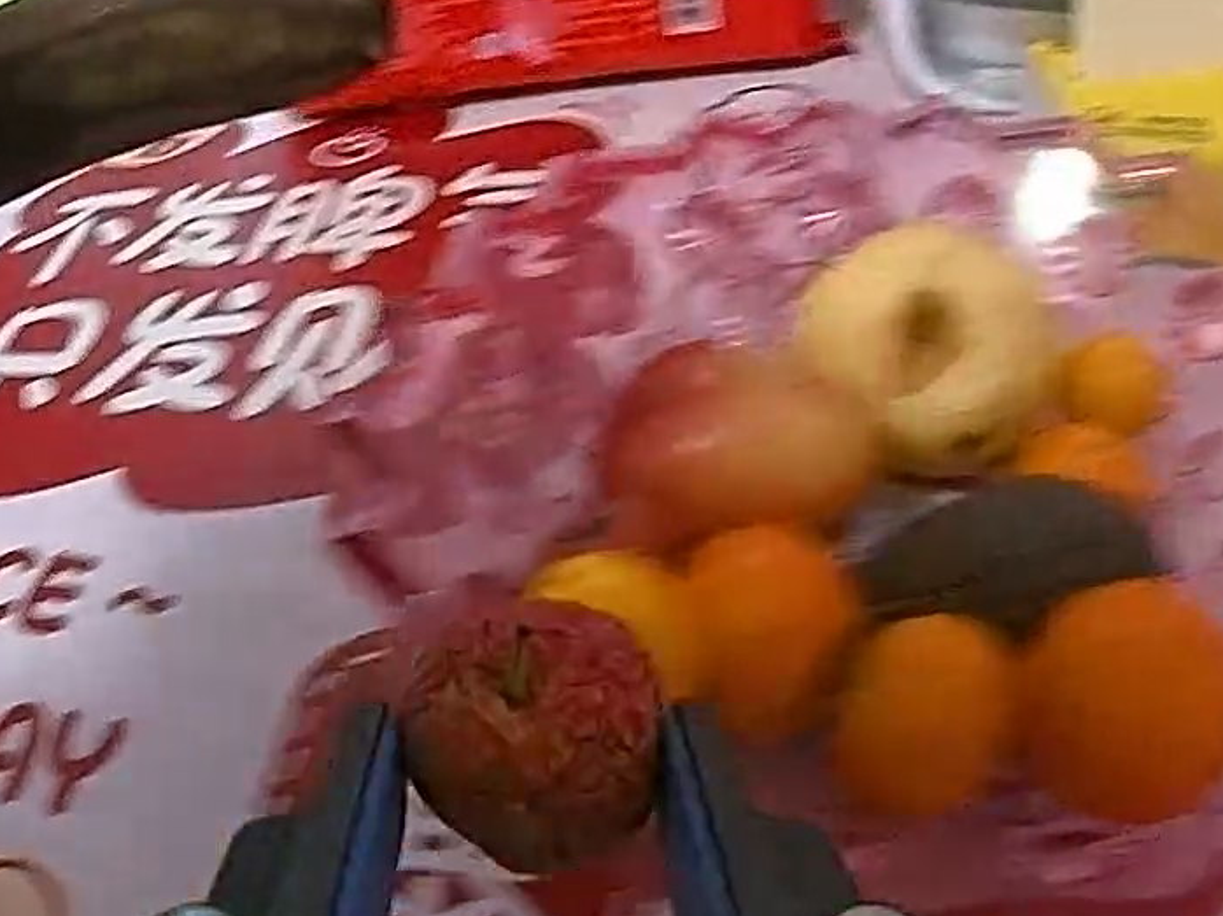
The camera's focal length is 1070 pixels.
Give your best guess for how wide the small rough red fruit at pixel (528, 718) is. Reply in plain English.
For the small rough red fruit at pixel (528, 718), the width is 0.027 meters.
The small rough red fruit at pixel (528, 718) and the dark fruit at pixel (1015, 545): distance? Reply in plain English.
The dark fruit at pixel (1015, 545) lies at a distance from the small rough red fruit at pixel (528, 718) of about 0.138 meters.
